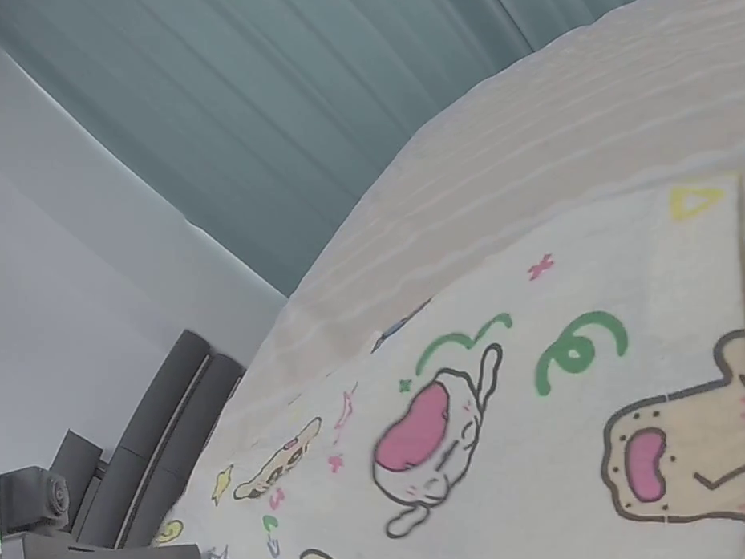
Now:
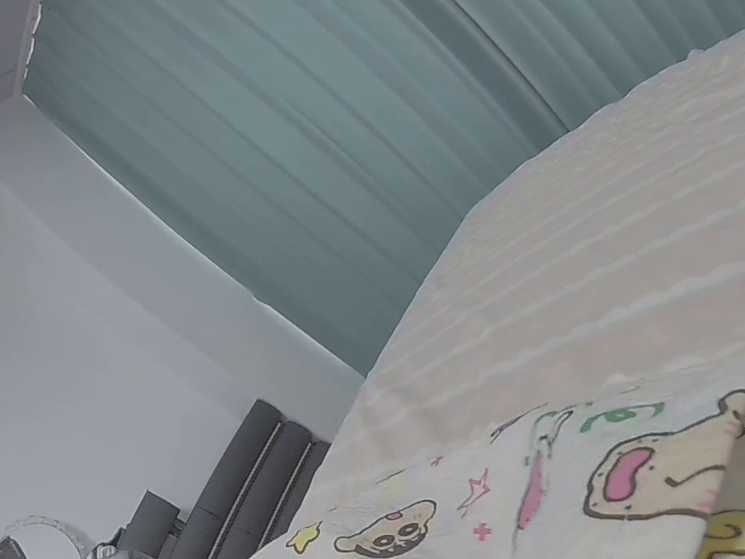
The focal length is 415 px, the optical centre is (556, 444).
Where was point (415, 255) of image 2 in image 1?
[359, 177]
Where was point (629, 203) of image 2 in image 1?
[589, 104]
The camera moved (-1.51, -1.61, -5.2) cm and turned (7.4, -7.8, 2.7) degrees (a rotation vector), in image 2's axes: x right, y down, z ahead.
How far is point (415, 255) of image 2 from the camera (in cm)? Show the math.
Match in image 1: (359, 177)
Lens distortion: too large to triangulate
Depth by eye ≈ 162.6 cm
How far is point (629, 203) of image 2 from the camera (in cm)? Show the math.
Match in image 1: (589, 104)
Lens distortion: too large to triangulate
Depth by eye ≈ 39.4 cm
